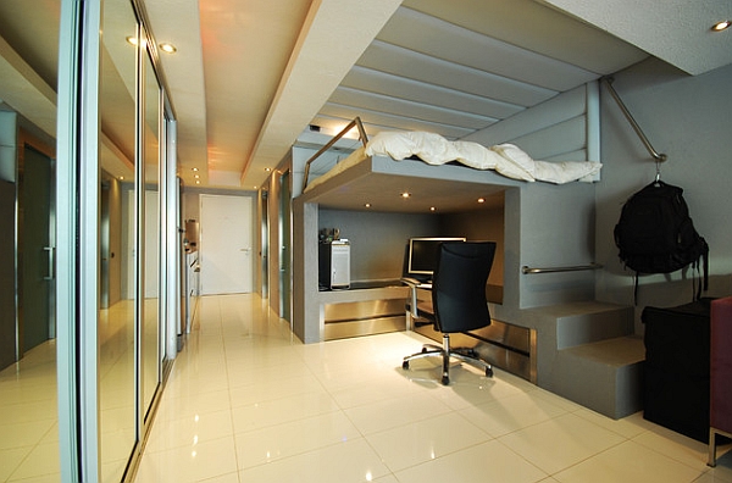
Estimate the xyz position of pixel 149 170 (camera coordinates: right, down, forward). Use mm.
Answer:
(-1496, -493, 2123)

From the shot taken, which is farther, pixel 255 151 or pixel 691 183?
pixel 255 151

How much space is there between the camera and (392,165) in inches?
90.7

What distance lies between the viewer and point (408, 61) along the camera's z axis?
270cm

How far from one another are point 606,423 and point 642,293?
1362mm

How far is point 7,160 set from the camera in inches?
43.4

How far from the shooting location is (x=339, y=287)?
3.87 meters

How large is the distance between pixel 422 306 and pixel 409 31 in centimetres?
289

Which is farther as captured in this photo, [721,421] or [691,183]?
[691,183]

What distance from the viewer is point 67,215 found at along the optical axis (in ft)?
3.50

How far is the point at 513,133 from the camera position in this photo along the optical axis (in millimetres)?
3902

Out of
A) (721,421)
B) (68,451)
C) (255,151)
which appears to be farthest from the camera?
(255,151)

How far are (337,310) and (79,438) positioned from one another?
2.89m

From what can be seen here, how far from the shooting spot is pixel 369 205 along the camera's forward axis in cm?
411

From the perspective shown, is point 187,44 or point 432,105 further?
point 432,105

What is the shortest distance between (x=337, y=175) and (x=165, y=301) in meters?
2.05

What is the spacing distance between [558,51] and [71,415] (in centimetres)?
379

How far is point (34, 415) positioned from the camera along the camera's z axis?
1285 mm

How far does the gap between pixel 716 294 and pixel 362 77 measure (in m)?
3.36

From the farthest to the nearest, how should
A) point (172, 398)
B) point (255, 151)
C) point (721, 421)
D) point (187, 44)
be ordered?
point (255, 151) > point (172, 398) > point (187, 44) > point (721, 421)

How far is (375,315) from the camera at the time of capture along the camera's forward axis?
4.11 m

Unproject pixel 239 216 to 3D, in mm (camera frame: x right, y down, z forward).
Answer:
(-3029, -600, 7375)

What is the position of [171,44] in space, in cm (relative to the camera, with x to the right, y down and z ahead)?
(-125, -126, 197)
